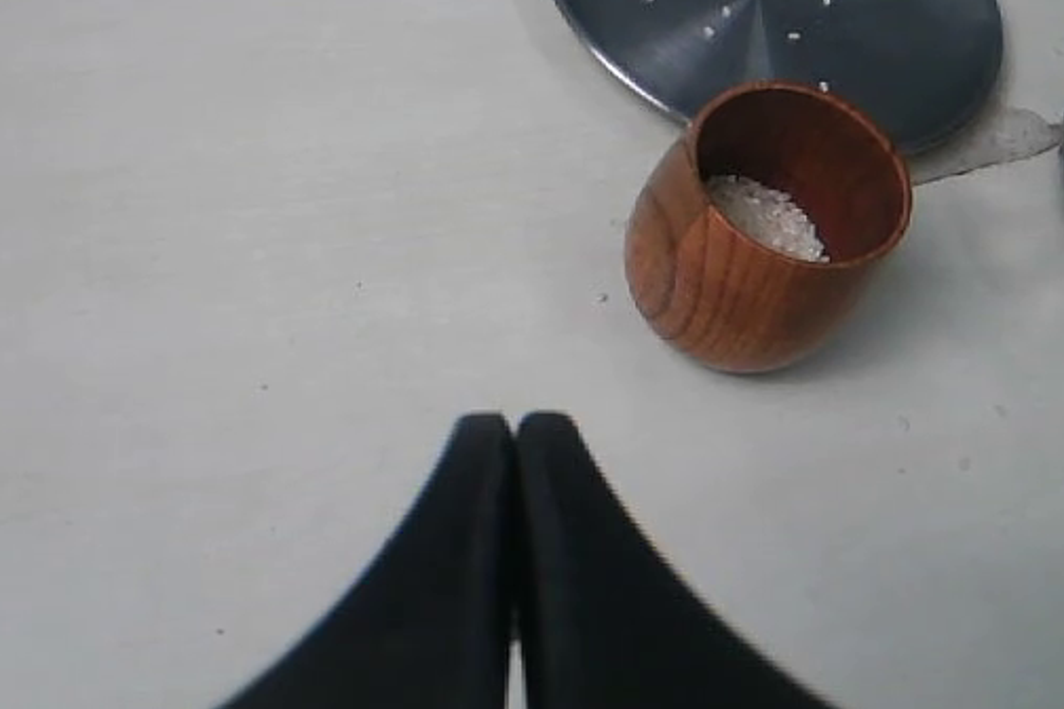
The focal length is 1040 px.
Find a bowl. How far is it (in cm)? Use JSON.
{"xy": [746, 307], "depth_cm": 29.9}
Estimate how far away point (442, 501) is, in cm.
9.4
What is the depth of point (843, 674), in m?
0.30
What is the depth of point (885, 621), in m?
0.31
